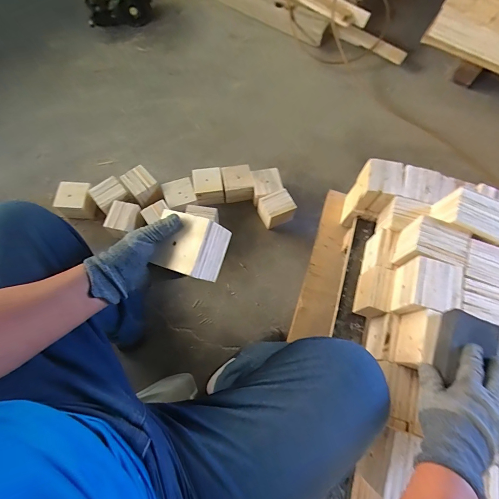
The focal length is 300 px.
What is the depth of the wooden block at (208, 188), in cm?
99.6
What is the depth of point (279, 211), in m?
0.956
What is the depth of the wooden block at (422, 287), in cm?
56.3
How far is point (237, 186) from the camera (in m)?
0.982
